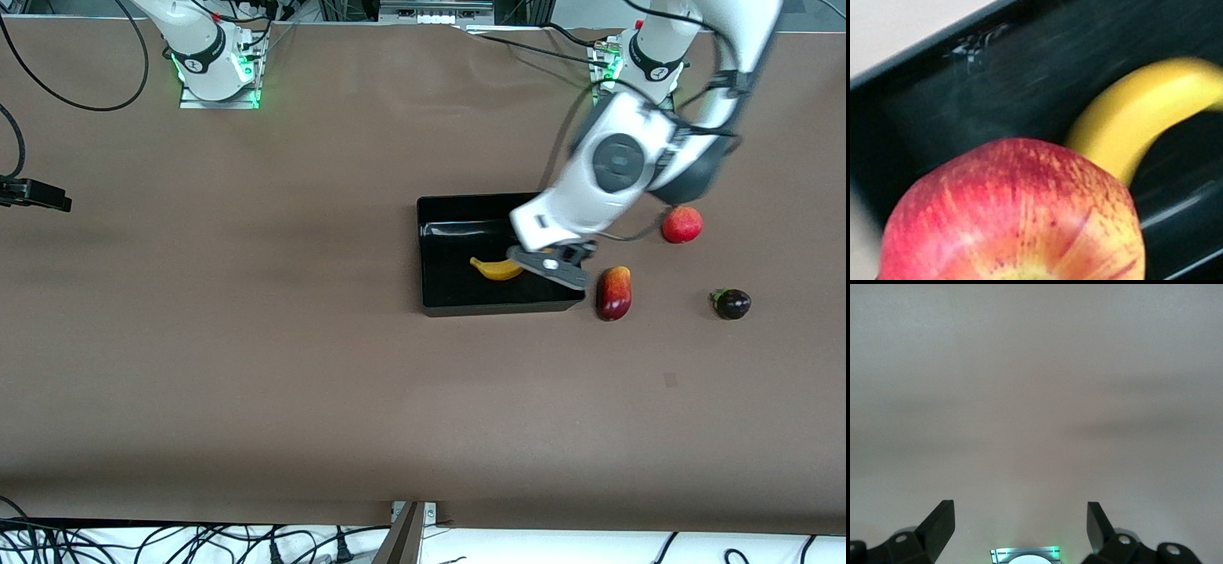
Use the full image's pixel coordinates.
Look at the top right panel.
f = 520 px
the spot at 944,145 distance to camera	339 millimeters
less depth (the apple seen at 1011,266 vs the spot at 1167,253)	The apple seen at 1011,266
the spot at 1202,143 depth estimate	349 millimeters
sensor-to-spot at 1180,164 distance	353 millimeters
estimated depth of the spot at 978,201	118 millimeters
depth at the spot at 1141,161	350 millimeters
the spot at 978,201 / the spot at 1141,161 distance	247 millimeters
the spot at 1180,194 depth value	360 millimeters
